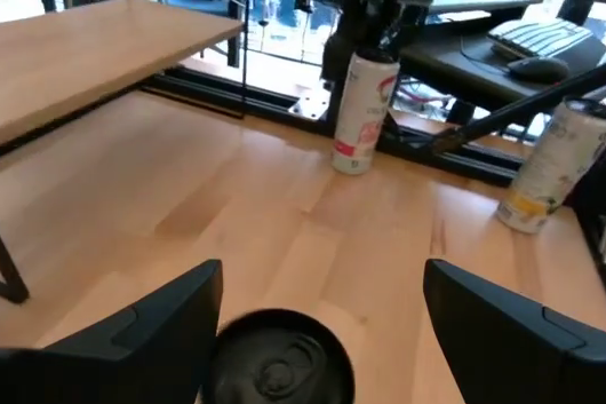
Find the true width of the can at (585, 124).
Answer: 0.055 metres.
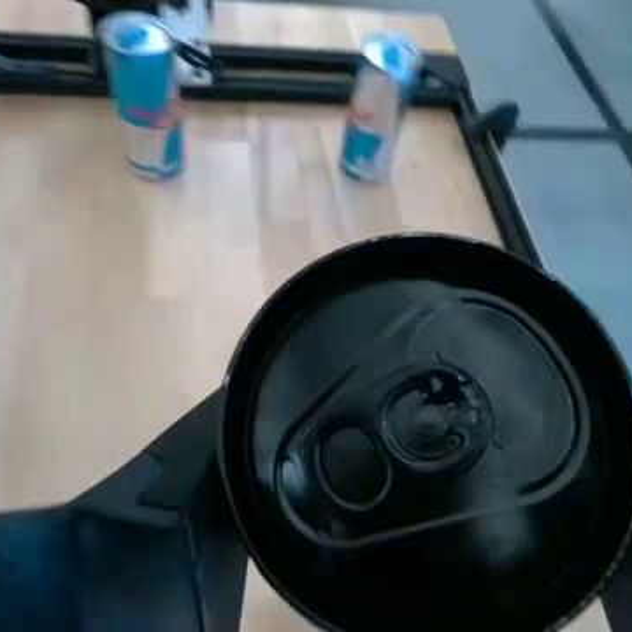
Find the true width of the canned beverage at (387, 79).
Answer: 0.045 metres.
